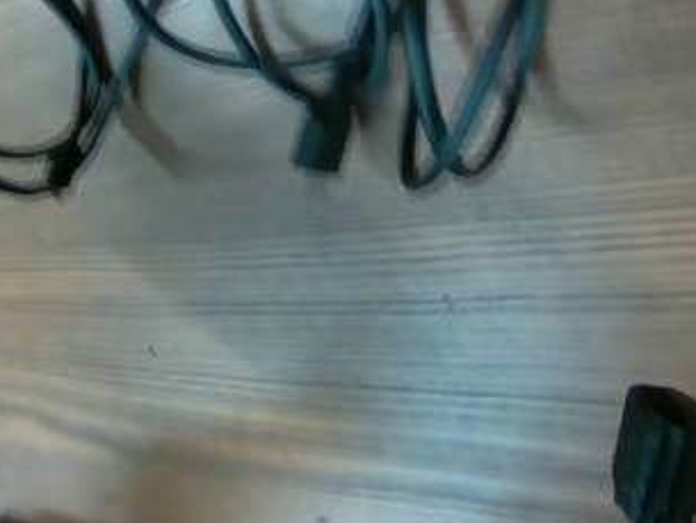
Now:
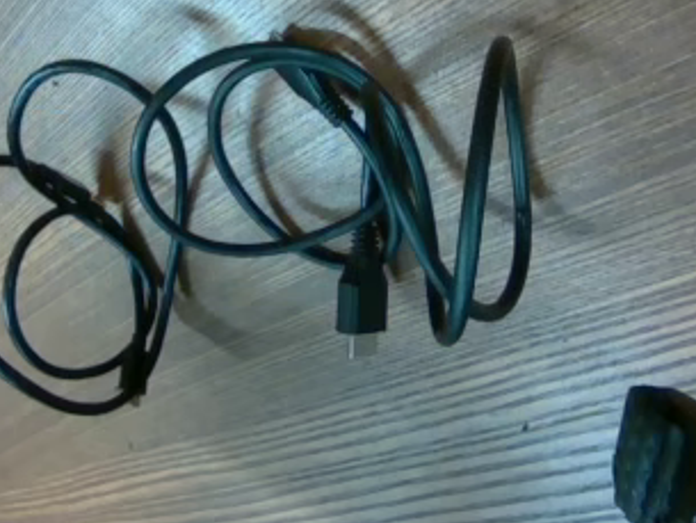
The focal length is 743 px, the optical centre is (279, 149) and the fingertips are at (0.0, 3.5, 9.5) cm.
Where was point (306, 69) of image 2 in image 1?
out of view
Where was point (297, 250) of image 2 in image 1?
[265, 75]
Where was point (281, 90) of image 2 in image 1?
out of view
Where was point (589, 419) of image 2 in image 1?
[512, 300]
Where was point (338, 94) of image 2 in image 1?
out of view
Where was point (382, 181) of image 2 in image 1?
[378, 18]
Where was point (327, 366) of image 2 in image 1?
[266, 200]
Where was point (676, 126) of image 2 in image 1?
out of view
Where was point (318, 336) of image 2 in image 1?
[264, 169]
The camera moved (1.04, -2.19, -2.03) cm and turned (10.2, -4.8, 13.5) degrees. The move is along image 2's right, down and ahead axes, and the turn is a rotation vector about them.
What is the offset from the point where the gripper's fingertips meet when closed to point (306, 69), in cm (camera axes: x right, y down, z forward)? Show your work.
In image 1: out of view, so can't triangulate
Estimated depth ≈ 27.5 cm
Right of the camera = (x - centre x) · depth / focal length = (306 - 279) · 27.5 / 743 = 1.0 cm
Down from the camera = (y - centre y) · depth / focal length = (69 - 149) · 27.5 / 743 = -3.0 cm
From the fingertips = (right, down, depth) - fingertips = (1.0, -3.0, 27.5) - (0.0, 3.5, 9.5) = (1.0, -6.5, 18.0) cm
Would the fingertips close on that exact spot? no
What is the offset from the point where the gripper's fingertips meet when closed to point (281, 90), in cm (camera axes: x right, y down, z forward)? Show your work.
In image 1: out of view, so can't triangulate
Estimated depth ≈ 30.1 cm
Right of the camera = (x - centre x) · depth / focal length = (281 - 279) · 30.1 / 743 = 0.1 cm
Down from the camera = (y - centre y) · depth / focal length = (90 - 149) · 30.1 / 743 = -2.4 cm
From the fingertips = (right, down, depth) - fingertips = (0.1, -2.4, 30.1) - (0.0, 3.5, 9.5) = (0.1, -5.9, 20.6) cm
Would the fingertips close on that exact spot? no
